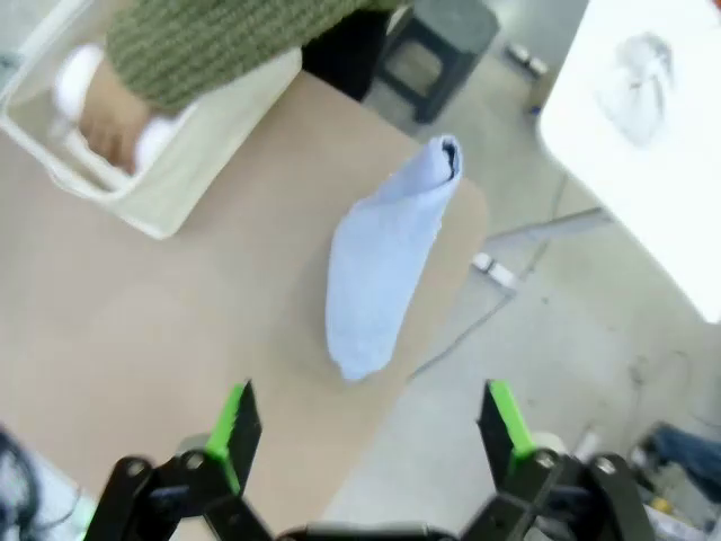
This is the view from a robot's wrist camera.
Question: what depth is the surface at column 445, row 71 at
Measure in cm.
Answer: Around 114 cm.

Question: Judging from the image, how far is the surface at column 389, row 266 from the surface at column 428, row 377? Measure in cm.
Answer: I'd say 115 cm.

Question: What's the camera's distance to the surface at column 524, row 289? Measure in cm.
Answer: Maybe 152 cm.

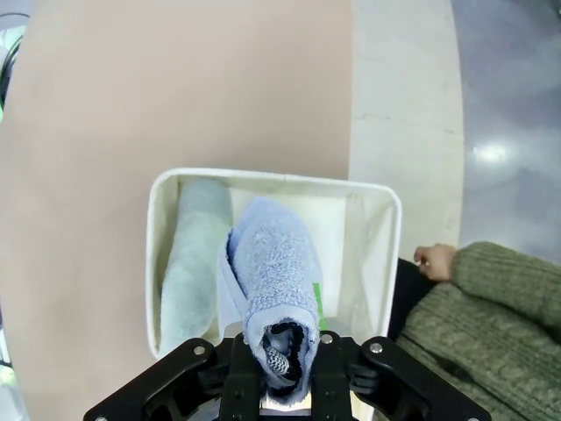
Question: what depth is the surface at column 425, row 255 at
Measure in cm.
Answer: Around 58 cm.

Question: Judging from the image, how far is the surface at column 518, row 233 from the surface at column 371, row 139? Measure in cm.
Answer: I'd say 125 cm.

Question: What's the camera's distance to the surface at column 275, row 386? Measure in cm.
Answer: Maybe 10 cm.

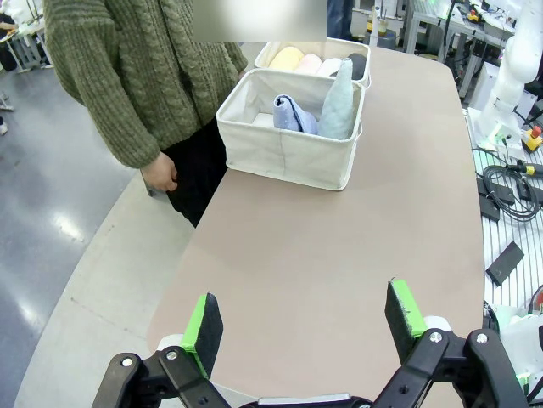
Question: what depth is the surface at column 35, row 63 at
Measure in cm.
Answer: Around 334 cm.

Question: Judging from the image, how far is the surface at column 35, row 63 from the surface at column 427, row 140? Measure in cm.
Answer: I'd say 520 cm.

Question: What's the camera's distance to the surface at column 427, row 140? Measure in cm.
Answer: Maybe 72 cm.

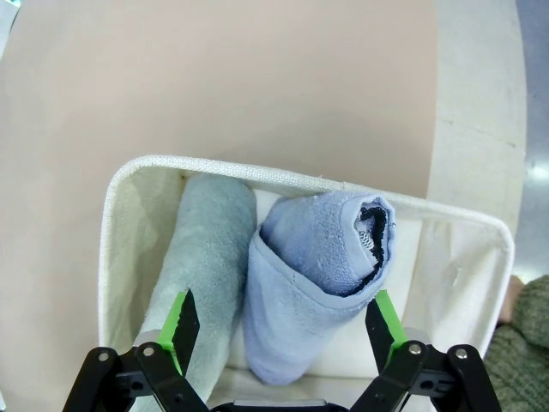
Question: what depth is the surface at column 52, row 45 at
Measure in cm.
Answer: Around 29 cm.

Question: Judging from the image, how far is the surface at column 501, row 13 from the surface at column 52, row 45? Measure in cm.
Answer: I'd say 197 cm.

Question: What's the camera's distance to the surface at column 110, row 251? Measure in cm.
Answer: Maybe 18 cm.

